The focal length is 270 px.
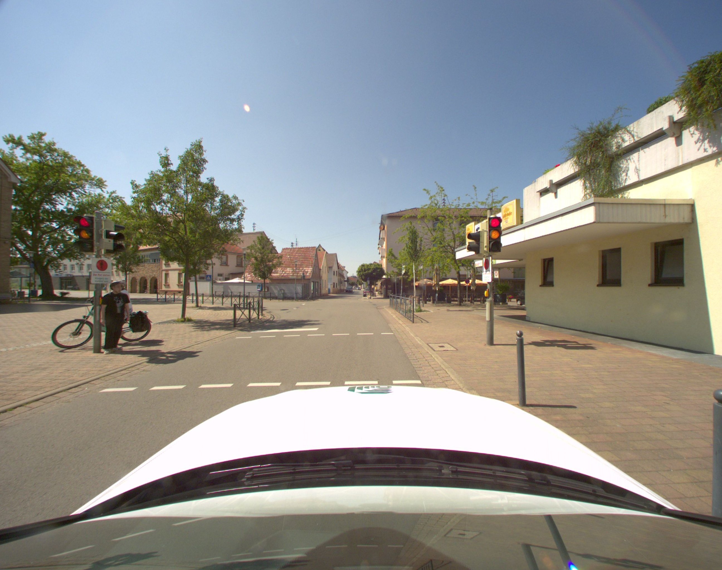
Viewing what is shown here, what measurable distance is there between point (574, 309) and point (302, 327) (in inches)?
364

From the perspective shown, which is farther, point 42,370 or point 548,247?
point 548,247

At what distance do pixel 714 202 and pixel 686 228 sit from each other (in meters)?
0.61

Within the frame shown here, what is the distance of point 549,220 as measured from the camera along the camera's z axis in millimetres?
6724

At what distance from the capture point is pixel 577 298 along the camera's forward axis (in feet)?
27.5

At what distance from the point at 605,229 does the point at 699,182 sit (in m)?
1.61

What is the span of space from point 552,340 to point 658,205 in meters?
3.49

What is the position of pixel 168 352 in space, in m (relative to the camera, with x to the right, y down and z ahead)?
(-4.70, 1.64, 6.45)

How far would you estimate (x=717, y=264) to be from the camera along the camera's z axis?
5191mm

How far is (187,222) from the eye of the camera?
11259 mm

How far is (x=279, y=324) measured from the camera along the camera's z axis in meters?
11.5

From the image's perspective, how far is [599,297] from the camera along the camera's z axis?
7.67m

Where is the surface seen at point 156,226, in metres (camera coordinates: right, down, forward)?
(-8.05, -2.16, 10.38)

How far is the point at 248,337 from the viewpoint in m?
8.48

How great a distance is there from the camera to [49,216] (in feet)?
86.0

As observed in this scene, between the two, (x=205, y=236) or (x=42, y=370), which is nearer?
(x=42, y=370)

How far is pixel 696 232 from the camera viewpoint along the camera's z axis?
5.51 metres

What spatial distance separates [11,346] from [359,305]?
17787 mm

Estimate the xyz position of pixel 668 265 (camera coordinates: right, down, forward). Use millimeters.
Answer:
(6881, -393, 6152)

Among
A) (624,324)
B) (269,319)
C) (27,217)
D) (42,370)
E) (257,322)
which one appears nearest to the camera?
(42,370)

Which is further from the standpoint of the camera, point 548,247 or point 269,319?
point 269,319

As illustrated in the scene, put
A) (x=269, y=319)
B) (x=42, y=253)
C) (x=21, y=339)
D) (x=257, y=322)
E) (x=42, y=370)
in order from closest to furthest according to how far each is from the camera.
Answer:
(x=42, y=370) → (x=21, y=339) → (x=257, y=322) → (x=269, y=319) → (x=42, y=253)

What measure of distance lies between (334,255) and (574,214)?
5638 centimetres
